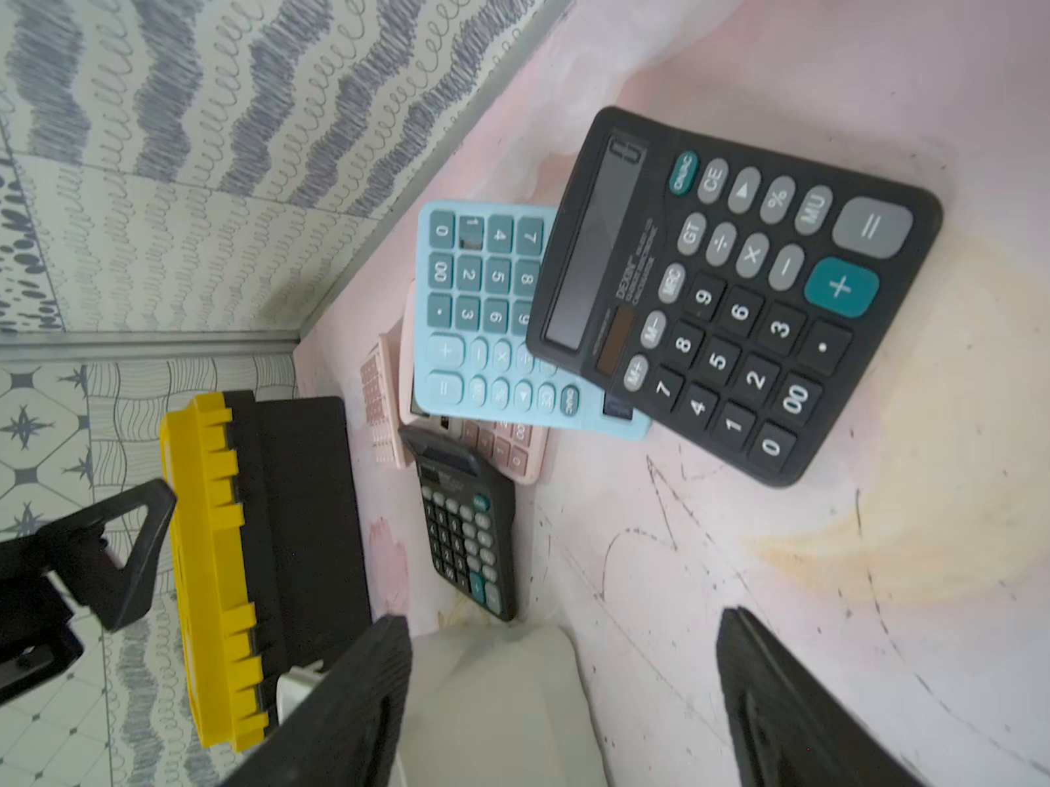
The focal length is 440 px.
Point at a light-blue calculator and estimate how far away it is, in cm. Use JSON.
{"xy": [480, 375], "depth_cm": 26.6}
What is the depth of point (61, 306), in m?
0.530
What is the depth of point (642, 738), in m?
0.275
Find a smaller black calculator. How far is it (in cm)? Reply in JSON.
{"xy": [466, 490], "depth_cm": 34.7}
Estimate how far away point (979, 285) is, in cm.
15.3
